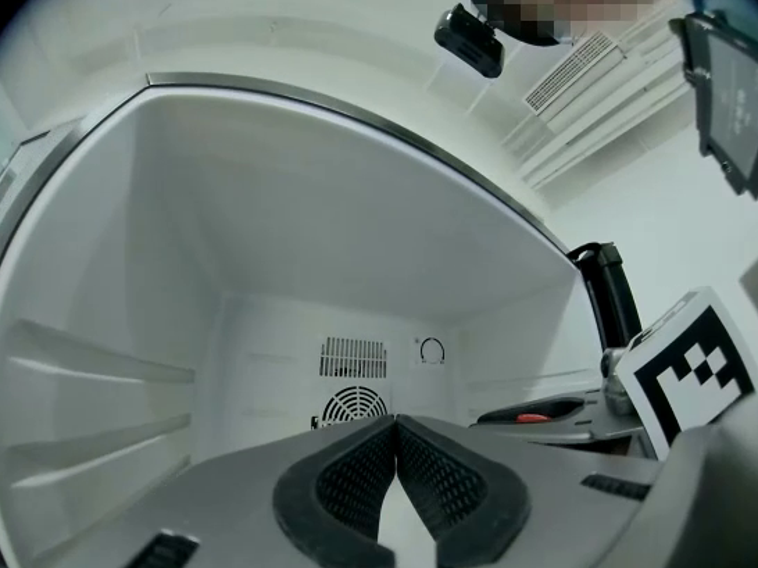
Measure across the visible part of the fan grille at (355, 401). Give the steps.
Physical size ≈ 7.1 cm
Edges: (323, 408), (381, 397)
Size in the image = √((381 − 323)² + (408 − 397)²) = 59 px
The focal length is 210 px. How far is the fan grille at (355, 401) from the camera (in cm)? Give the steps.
Depth = focal length × physical size / size in the image = 210 × 7.1 / 59 = 25.3 cm
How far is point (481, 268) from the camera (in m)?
0.185
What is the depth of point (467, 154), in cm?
126.3
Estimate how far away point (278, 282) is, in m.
0.202
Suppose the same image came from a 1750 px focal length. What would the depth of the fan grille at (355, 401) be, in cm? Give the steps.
Depth = focal length × physical size / size in the image = 1750 × 7.1 / 59 = 210.6 cm
